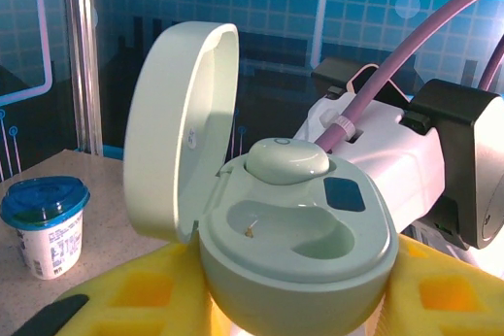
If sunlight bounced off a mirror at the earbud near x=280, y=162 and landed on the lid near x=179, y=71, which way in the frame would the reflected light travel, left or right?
left

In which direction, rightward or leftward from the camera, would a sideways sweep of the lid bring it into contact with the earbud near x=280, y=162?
rightward

